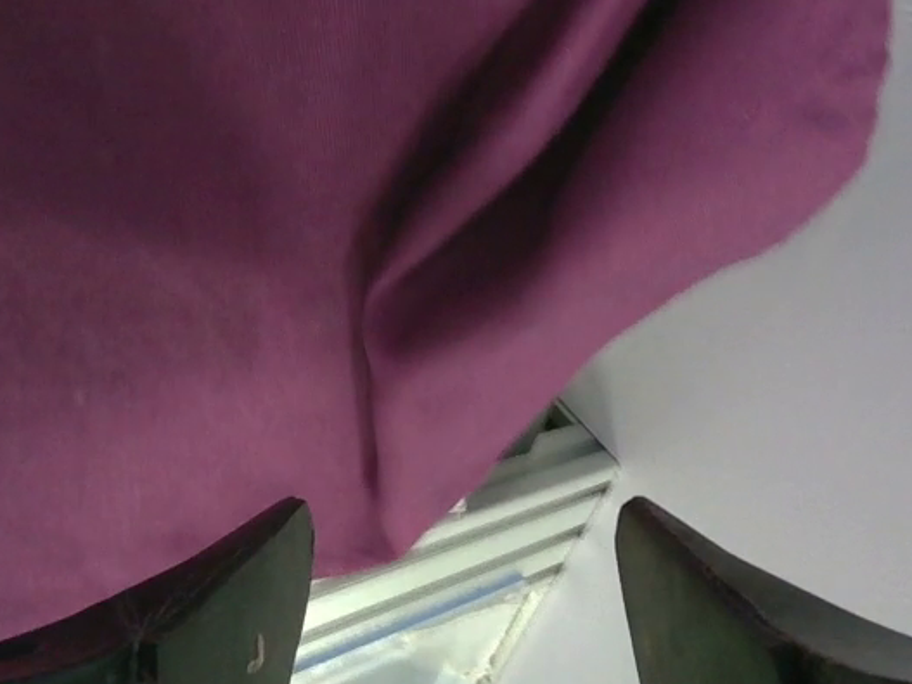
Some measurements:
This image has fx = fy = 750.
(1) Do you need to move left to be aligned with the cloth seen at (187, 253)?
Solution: yes
